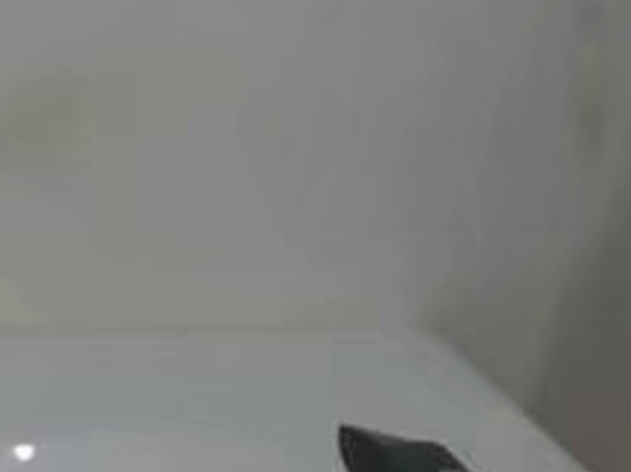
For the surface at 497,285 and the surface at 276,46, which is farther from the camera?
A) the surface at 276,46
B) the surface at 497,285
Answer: B
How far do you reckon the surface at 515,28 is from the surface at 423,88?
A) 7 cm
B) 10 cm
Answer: A
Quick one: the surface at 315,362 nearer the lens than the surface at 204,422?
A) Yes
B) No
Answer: B
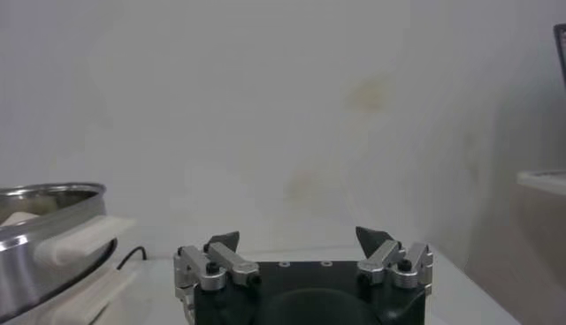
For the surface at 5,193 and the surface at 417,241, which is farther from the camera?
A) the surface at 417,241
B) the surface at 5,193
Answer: A
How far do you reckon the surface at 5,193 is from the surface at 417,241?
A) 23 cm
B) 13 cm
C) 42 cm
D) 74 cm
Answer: D
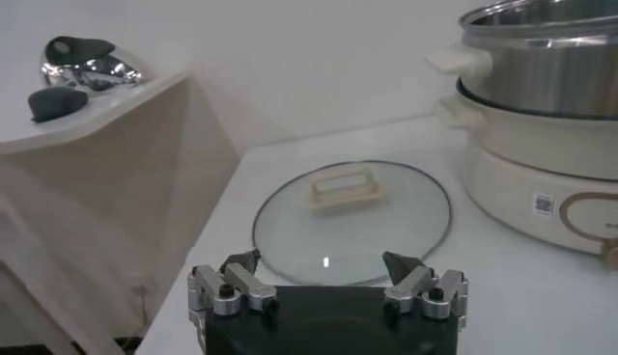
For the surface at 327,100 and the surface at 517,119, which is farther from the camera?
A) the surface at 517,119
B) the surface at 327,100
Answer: B
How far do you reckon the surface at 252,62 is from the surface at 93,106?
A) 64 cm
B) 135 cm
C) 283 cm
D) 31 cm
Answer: D
